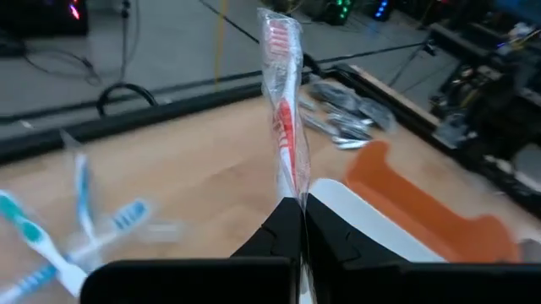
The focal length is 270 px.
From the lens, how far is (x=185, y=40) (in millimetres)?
2464

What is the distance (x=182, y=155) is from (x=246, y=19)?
3.449 metres

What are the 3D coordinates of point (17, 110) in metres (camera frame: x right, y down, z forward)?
(-1.311, -0.232, 1.391)

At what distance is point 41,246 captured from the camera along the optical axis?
21.3cm

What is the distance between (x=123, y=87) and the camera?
58.74 inches

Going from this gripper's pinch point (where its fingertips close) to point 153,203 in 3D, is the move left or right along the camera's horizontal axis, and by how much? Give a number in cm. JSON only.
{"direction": "left", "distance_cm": 13.8}

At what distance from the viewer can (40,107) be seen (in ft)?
4.748

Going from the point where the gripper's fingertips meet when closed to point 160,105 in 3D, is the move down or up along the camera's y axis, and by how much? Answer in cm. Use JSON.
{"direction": "up", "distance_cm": 9.1}

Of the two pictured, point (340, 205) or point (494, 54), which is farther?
point (494, 54)

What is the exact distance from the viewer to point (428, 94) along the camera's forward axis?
10.474ft

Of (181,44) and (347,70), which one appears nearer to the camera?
(347,70)

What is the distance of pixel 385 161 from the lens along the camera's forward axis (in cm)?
38.9

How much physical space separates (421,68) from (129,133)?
4280 mm

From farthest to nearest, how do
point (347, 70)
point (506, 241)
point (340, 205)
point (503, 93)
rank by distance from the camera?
point (347, 70), point (503, 93), point (506, 241), point (340, 205)

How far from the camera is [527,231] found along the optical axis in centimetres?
48.5

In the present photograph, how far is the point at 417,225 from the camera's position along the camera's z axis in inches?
15.37

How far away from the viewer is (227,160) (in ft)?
1.230

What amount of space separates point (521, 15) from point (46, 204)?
1390 mm

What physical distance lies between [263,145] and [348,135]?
0.186m

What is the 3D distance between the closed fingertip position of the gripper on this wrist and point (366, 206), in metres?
0.184

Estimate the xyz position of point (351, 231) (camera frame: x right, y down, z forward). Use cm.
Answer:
(2.1, 2.0, 7.2)

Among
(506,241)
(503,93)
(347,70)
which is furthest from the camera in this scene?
(347,70)

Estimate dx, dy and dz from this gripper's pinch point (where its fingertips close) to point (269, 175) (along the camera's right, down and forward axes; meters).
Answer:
(-0.015, 0.008, 0.269)

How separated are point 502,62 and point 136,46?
92.32 inches

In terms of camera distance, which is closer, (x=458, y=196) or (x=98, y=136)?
(x=98, y=136)

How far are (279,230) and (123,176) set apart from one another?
283mm

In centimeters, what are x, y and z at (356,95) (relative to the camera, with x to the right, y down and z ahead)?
(20.7, -14.7, 67.6)
